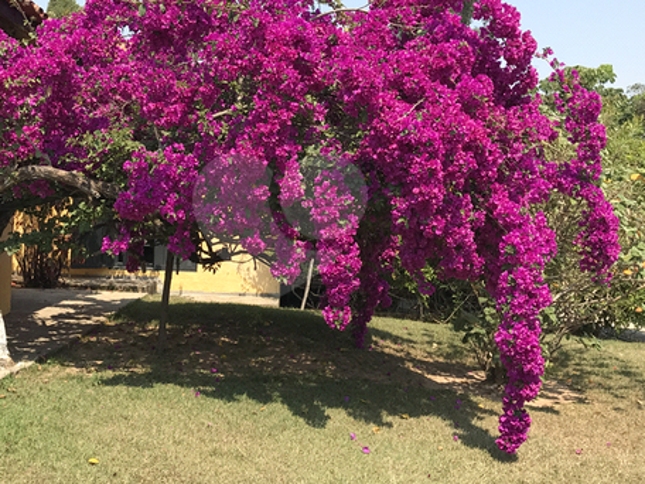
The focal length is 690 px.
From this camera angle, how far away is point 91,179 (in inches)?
272

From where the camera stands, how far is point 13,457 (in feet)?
15.7

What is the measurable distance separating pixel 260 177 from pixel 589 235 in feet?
9.55

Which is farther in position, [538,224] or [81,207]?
[81,207]

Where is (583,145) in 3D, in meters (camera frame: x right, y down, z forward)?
(2.27, -0.85, 6.18)

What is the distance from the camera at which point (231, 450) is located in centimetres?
536

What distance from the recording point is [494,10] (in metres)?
6.14

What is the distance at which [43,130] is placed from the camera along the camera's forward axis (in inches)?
256

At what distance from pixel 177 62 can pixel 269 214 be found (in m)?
1.67

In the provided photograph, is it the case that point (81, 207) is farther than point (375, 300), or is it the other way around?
point (375, 300)

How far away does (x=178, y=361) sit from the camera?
821 centimetres

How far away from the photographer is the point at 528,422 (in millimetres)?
5797

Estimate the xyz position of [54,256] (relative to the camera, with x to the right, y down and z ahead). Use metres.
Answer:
(-5.47, 0.30, 13.85)

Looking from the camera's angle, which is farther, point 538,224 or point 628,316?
point 628,316

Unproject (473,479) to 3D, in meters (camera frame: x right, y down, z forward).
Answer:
(1.12, 1.77, 5.32)

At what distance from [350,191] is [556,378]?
4.90 meters

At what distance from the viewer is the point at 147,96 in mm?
6013

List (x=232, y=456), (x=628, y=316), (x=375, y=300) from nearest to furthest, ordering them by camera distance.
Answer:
(x=232, y=456) < (x=375, y=300) < (x=628, y=316)

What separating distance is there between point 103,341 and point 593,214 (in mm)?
6160

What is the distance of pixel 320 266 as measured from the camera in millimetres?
5844

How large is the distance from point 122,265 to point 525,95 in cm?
1096

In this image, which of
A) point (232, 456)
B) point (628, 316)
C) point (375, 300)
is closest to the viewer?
point (232, 456)

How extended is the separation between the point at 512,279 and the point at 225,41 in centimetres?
312
